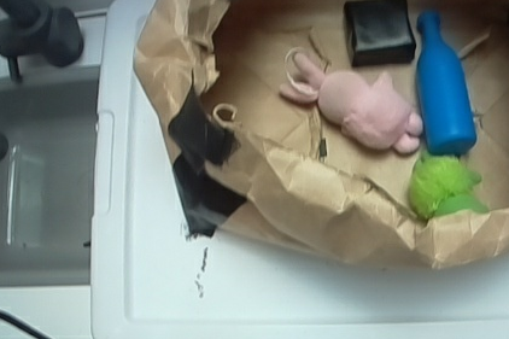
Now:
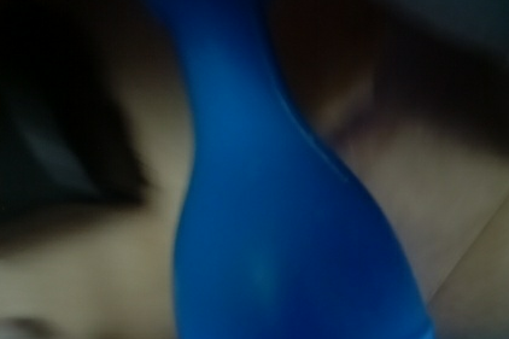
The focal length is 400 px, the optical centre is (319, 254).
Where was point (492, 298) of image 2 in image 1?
out of view
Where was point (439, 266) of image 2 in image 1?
out of view
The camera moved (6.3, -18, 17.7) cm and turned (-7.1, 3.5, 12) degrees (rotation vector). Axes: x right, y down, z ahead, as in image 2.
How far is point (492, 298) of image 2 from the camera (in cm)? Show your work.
In image 1: out of view, so can't triangulate
Depth ≈ 10.6 cm
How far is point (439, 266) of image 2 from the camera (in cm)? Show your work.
In image 1: out of view, so can't triangulate
Depth ≈ 10.4 cm
